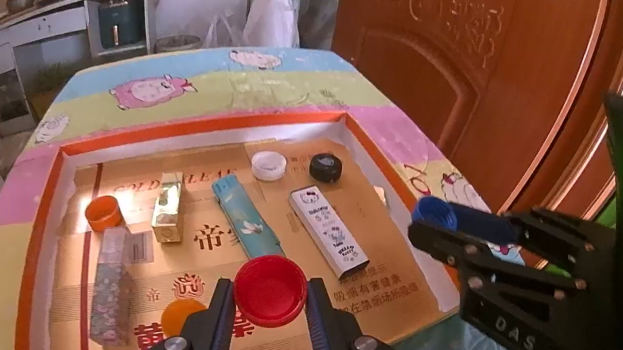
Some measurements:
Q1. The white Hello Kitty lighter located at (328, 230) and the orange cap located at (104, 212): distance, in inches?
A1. Roughly 6.9 inches.

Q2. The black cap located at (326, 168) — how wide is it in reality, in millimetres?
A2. Roughly 31 millimetres.

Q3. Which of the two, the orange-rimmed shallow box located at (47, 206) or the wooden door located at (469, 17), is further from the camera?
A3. The wooden door.

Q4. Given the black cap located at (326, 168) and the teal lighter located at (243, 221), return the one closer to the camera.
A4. The teal lighter.

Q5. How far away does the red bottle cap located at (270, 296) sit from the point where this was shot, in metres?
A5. Roughly 0.121 metres.

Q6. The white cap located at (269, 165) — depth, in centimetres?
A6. Roughly 25.9 centimetres.

